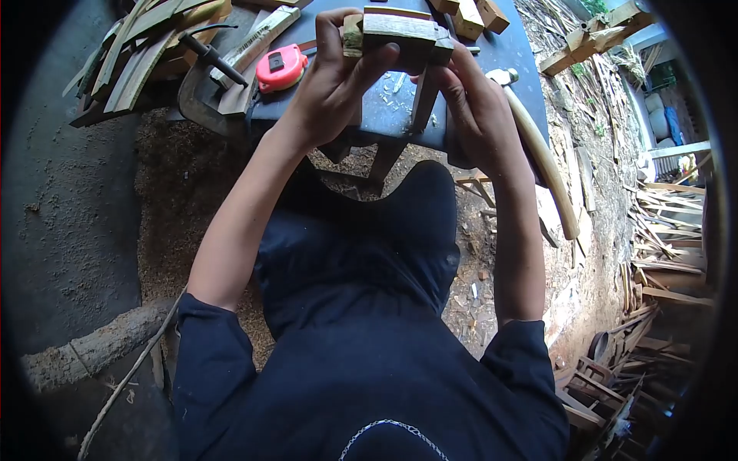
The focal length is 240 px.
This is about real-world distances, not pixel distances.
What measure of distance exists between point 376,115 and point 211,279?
27.3 centimetres

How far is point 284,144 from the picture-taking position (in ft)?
0.65

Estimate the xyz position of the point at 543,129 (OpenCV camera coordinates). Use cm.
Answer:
(30.4, -17.3, 28.7)

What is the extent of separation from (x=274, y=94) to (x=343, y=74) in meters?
0.16

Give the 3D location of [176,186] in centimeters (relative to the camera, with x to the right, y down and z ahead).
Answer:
(-83.7, -20.0, 79.8)

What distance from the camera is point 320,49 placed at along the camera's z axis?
0.15m

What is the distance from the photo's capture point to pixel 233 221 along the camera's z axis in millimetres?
211

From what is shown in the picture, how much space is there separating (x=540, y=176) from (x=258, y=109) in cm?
41.9

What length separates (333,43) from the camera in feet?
0.46

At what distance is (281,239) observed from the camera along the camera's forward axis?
0.41 meters

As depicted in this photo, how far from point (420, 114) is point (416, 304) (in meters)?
0.32

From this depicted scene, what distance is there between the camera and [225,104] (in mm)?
250

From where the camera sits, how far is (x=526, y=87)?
29.4cm

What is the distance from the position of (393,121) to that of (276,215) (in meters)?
0.27

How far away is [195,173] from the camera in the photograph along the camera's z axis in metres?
0.83

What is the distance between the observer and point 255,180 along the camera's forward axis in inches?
8.17

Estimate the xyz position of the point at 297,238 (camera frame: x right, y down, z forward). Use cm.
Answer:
(-12.0, 1.2, 41.6)

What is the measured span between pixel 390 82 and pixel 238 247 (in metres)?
0.28
